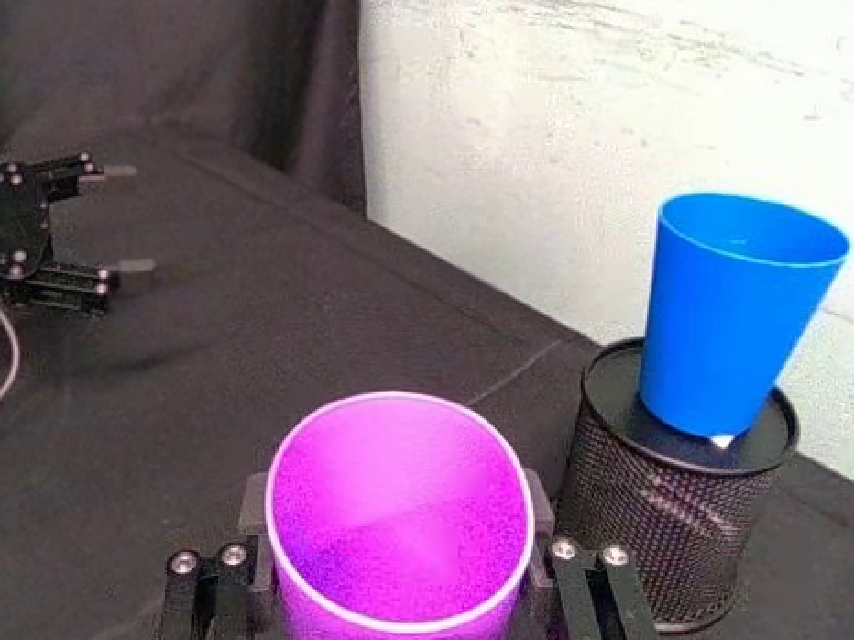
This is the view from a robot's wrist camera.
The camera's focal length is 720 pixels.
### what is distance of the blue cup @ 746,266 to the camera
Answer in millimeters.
237

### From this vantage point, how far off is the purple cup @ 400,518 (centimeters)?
17.1

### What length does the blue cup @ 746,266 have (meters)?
0.093

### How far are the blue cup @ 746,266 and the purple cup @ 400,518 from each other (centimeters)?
14.9

